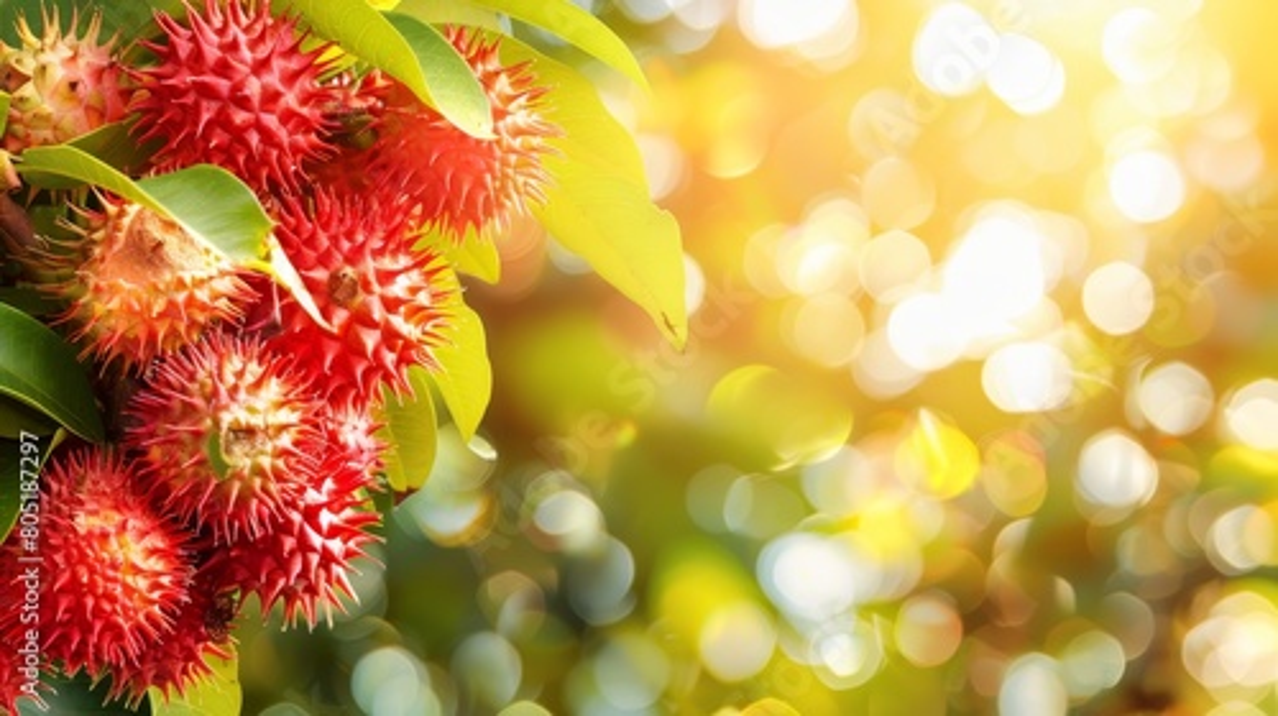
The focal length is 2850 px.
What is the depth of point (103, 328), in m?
0.65
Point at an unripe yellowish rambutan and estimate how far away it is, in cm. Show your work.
Position in the image: (144, 285)
Edges: (47, 262), (246, 303)
Span in the image = sqrt((246 - 47)^2 + (303 - 262)^2) = 203 px
Actual span: about 4.6 cm
Depth = focal length * actual span / span in the image = 2850 * 4.6 / 203 = 64.6 cm
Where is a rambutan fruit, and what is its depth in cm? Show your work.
Position in the image: (103, 566)
Edges: (93, 448), (111, 671)
Span in the image = sqrt((111 - 93)^2 + (671 - 448)^2) = 224 px
Actual span: about 5.2 cm
Depth = focal length * actual span / span in the image = 2850 * 5.2 / 224 = 66.2 cm
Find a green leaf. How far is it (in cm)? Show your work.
Position in the image: (607, 198)
Edges: (515, 42), (678, 343)
Span in the image = sqrt((678 - 515)^2 + (343 - 42)^2) = 342 px
Actual span: about 9.2 cm
Depth = focal length * actual span / span in the image = 2850 * 9.2 / 342 = 76.7 cm
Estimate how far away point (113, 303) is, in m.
0.64
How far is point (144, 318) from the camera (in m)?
0.64
